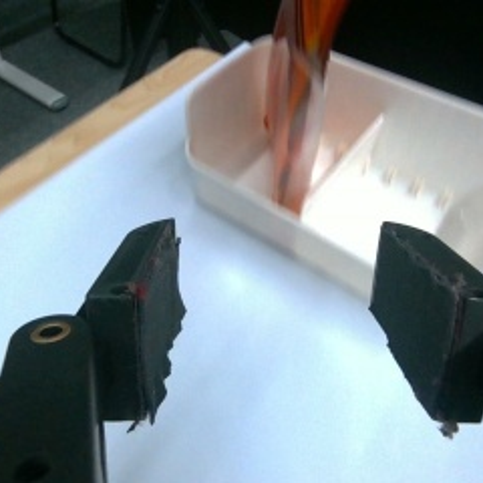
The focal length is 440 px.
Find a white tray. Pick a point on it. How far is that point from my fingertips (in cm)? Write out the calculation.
Where the fingertips would meet: at (276, 249), depth ≈ 11.2 cm
White tray: at (437, 162), depth ≈ 36.3 cm
Forward = object depth - fingertip depth = 36.3 - 11.2 = 25.1 cm
Right of the fingertips ≈ 15.7 cm
Down from the fingertips ≈ -6.9 cm
Distance = √(forward² + right² + down²) = √(25.1² + 15.7² + (-6.9)²) = 30.4 cm
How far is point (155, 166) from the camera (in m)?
0.407
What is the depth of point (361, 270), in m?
0.301
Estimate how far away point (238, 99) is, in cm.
38.3
